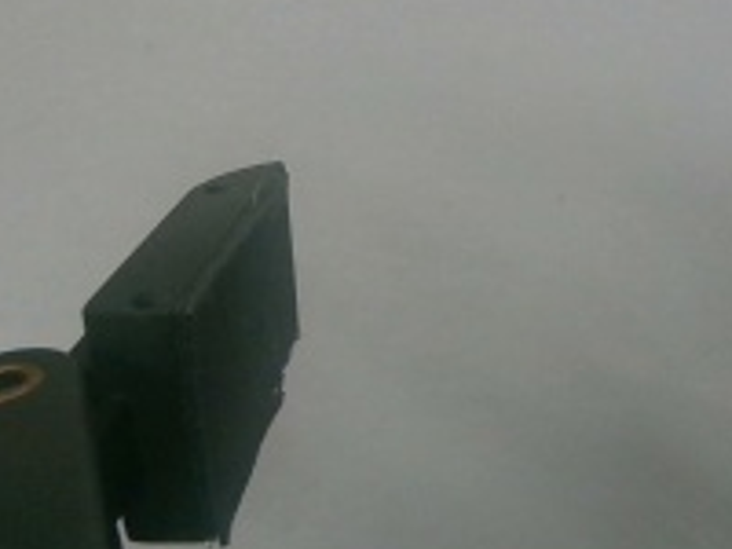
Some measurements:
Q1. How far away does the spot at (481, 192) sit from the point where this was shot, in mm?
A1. 157

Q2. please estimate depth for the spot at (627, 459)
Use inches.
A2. 5.0

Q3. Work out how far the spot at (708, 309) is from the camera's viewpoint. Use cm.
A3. 13.9

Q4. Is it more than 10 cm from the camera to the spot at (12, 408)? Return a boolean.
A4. false

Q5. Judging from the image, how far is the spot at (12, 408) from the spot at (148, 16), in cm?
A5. 14.7

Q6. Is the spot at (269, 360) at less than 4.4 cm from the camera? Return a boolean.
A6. false

